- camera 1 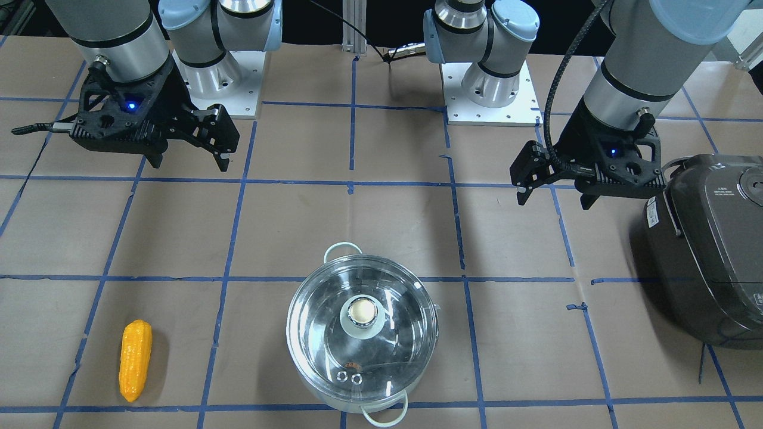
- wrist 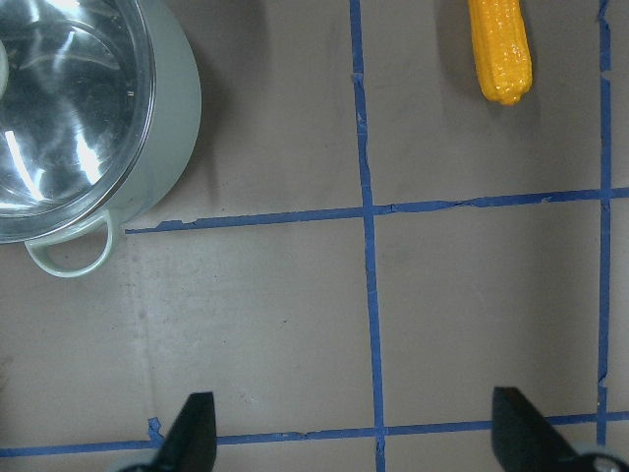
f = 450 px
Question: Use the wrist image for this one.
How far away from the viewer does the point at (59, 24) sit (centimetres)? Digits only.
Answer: 37.7

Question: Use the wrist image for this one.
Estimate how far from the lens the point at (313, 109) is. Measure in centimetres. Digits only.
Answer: 44.4

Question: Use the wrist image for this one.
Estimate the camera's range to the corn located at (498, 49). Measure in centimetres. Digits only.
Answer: 39.9

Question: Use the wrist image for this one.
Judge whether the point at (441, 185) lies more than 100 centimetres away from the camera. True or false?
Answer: false

